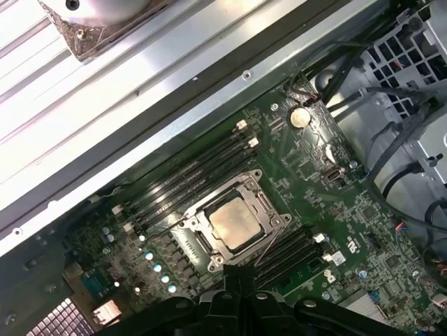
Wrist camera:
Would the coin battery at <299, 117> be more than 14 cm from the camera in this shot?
Yes
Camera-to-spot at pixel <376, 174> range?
25.6 cm
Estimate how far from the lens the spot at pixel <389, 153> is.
23.1 cm
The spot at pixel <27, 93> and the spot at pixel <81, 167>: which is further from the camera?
The spot at pixel <27, 93>
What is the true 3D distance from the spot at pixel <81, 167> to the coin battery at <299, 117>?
21.5 cm
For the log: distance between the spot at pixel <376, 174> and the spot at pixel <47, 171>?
35.2 cm
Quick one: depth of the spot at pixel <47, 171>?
31.7 cm
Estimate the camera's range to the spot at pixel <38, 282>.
21.2 cm
